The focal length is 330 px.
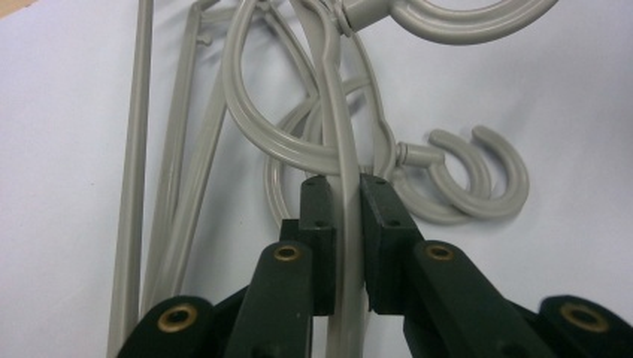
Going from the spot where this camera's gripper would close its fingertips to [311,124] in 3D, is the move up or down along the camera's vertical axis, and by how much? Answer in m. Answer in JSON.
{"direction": "up", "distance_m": 0.042}

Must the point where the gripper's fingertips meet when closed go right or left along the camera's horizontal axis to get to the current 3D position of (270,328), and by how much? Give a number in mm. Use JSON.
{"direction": "left", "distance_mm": 16}

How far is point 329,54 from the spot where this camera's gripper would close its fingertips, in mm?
53

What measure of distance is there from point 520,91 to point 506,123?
0.04m

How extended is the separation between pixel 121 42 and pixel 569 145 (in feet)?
1.08

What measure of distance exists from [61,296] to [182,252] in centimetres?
6.2

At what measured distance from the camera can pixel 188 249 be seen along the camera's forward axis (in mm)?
164

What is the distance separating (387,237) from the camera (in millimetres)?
72

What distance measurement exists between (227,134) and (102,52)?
4.89 inches

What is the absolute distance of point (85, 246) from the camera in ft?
0.55

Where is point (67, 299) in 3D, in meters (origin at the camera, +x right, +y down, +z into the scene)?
(-0.121, 0.059, 0.157)

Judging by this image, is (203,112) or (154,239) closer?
(154,239)

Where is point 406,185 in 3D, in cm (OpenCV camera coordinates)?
(5.2, 0.4, 18.8)

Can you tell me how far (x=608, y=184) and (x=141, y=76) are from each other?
31.6 cm

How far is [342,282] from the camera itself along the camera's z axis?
0.292 feet

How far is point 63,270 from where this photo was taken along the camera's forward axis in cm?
16.3

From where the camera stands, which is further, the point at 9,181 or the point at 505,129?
the point at 505,129

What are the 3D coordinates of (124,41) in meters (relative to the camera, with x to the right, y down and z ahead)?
(-0.146, -0.105, 0.244)

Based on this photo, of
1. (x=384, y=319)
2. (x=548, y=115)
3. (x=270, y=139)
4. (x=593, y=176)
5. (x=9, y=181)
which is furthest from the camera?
(x=548, y=115)

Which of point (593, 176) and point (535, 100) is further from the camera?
point (535, 100)

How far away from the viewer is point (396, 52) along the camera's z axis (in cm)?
25.2

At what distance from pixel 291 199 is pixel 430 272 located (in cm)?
13.3

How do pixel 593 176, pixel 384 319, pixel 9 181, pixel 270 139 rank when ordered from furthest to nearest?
pixel 593 176 → pixel 9 181 → pixel 384 319 → pixel 270 139

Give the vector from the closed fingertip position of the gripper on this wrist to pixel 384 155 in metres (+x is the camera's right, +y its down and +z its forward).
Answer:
(0.030, -0.021, 0.076)

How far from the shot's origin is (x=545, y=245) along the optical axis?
0.18 meters

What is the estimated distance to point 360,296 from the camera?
8.8 cm

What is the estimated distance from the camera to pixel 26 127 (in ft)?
0.66
